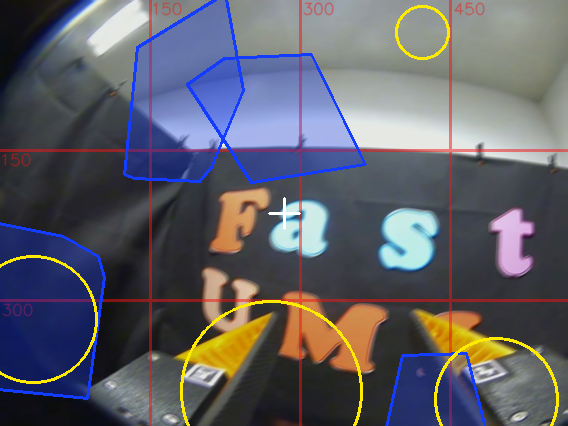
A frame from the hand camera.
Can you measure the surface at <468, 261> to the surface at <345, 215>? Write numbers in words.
seventeen inches
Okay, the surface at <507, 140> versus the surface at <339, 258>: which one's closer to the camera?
the surface at <339, 258>
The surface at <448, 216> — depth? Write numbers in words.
twenty-five inches
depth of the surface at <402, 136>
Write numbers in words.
fifty inches
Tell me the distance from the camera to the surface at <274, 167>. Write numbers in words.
forty inches
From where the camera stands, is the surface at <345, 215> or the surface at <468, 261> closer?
the surface at <468, 261>
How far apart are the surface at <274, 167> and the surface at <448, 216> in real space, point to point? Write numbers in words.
twenty-seven inches
